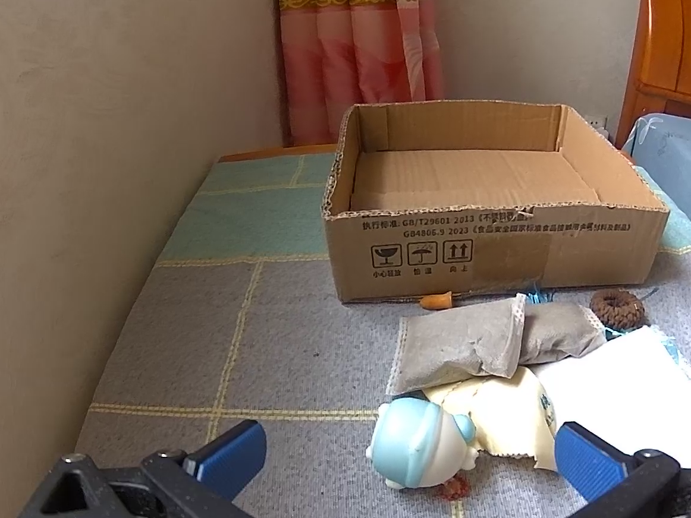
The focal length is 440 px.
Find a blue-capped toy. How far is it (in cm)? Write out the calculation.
Pixel: (421, 445)
Edges: (412, 487), (436, 404)
Apparent size = √((436 − 412)² + (487 − 404)²) = 86 px
Actual size ≈ 4.3 cm
Distance = focal length × actual size / apparent size = 440 × 4.3 / 86 = 22.0 cm
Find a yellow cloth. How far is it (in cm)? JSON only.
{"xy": [510, 413], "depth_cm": 23.2}
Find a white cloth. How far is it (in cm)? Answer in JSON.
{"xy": [625, 391], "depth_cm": 24.8}
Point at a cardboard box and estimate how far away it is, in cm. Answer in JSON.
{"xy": [563, 222], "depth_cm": 28.5}
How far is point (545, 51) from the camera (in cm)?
109.1
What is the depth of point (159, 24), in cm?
33.0
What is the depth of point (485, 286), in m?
0.323
